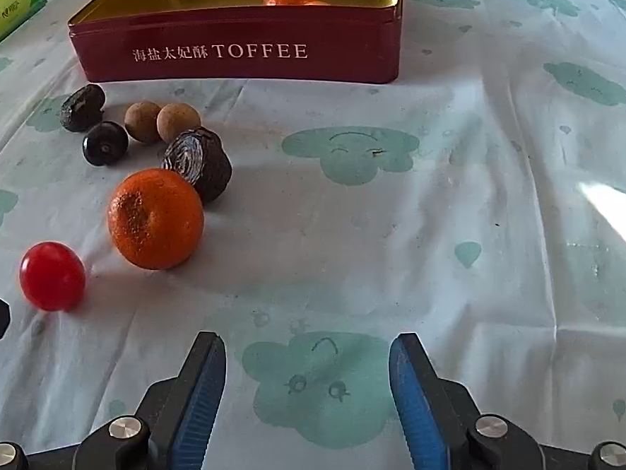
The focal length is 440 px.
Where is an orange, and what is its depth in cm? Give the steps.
Pixel: (153, 213)
Edges: (155, 169), (155, 269)
Size in the image = 269 - 169 = 100 px
True size ≈ 4.0 cm
Depth = focal length * true size / size in the image = 440 * 4.0 / 100 = 17.6 cm
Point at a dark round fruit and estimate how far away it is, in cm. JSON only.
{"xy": [106, 143], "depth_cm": 21.7}
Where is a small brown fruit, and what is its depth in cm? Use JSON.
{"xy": [141, 114], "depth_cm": 22.2}
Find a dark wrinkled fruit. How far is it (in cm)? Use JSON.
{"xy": [196, 156], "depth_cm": 18.8}
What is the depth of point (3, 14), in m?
0.377
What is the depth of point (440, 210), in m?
0.191
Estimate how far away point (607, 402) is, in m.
0.131
